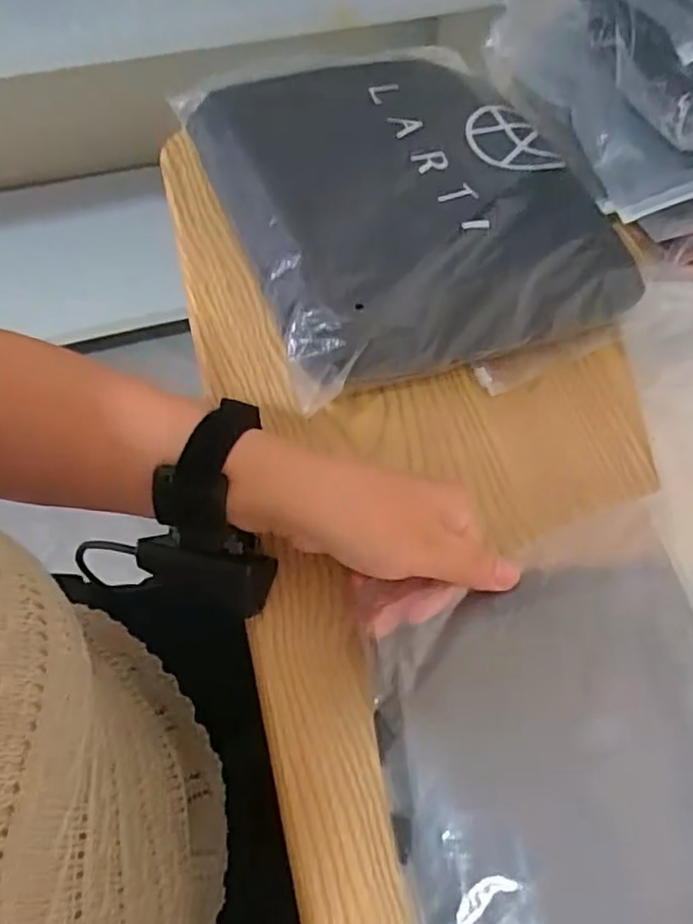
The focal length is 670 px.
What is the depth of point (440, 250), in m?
0.42
